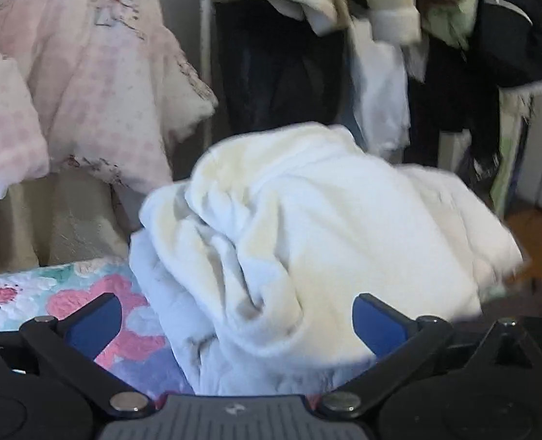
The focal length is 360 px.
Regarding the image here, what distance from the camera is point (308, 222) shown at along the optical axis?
1.028 feet

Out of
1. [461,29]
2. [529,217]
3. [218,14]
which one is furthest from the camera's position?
[529,217]

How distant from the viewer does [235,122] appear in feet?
2.566

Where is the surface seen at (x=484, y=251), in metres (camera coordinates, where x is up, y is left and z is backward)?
(-0.042, -0.291, -0.428)

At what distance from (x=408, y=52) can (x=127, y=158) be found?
0.821 meters

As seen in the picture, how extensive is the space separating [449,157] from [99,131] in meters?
1.532

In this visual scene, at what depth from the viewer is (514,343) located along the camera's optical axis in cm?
7.9

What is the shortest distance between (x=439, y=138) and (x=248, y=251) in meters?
1.082

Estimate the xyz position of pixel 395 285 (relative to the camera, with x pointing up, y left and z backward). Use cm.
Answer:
(-5.4, -10.4, -28.6)

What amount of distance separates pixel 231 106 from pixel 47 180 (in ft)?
1.392

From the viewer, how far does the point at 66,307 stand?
0.388 metres

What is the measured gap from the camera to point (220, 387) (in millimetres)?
260

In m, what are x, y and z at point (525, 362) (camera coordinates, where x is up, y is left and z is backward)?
(-0.037, -0.067, -0.071)

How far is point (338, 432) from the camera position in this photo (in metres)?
0.055

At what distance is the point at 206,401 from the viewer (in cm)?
6.2

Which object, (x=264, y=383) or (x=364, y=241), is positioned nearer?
(x=264, y=383)

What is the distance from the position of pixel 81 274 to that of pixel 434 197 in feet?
1.703

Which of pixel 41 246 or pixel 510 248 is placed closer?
pixel 510 248

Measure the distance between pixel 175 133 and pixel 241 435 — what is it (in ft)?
2.172

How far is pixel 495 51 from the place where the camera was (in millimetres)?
796

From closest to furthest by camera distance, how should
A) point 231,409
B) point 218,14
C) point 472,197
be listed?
1. point 231,409
2. point 472,197
3. point 218,14

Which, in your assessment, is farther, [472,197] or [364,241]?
[472,197]

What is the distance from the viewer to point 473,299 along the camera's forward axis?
289 mm
